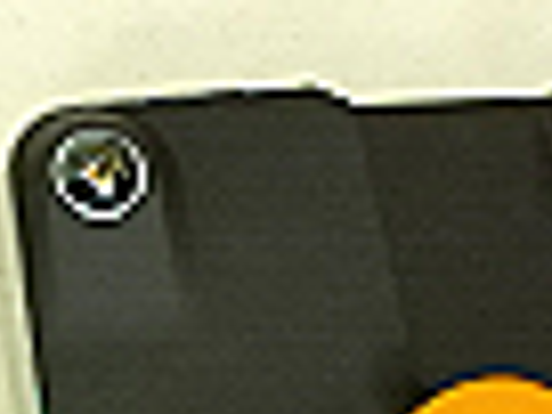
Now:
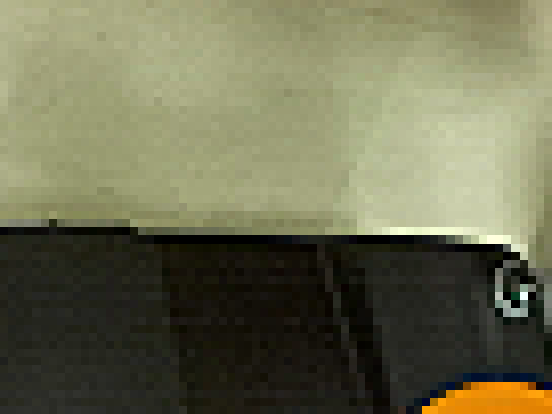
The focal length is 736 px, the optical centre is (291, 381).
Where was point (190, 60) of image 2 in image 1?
out of view
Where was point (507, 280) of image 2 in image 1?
out of view
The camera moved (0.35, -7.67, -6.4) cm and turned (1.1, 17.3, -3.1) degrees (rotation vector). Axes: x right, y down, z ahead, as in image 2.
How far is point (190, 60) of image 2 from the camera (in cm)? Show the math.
In image 1: out of view, so can't triangulate
Estimated depth ≈ 90.3 cm
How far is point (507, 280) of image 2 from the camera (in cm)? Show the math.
In image 1: out of view, so can't triangulate
Estimated depth ≈ 72.5 cm
